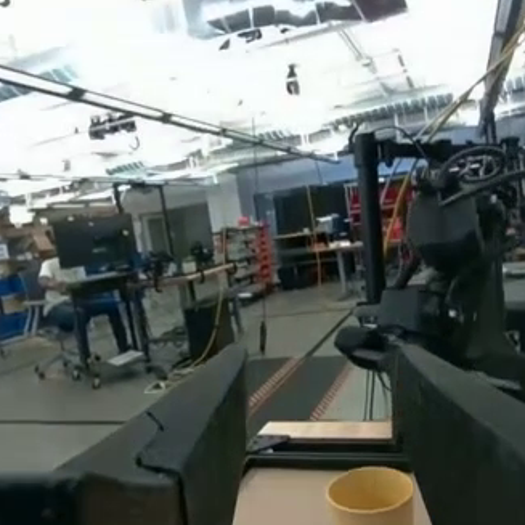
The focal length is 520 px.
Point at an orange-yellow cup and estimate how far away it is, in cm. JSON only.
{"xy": [370, 493], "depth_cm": 51.8}
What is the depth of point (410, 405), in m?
0.095
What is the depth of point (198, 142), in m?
5.542
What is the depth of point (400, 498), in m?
0.497
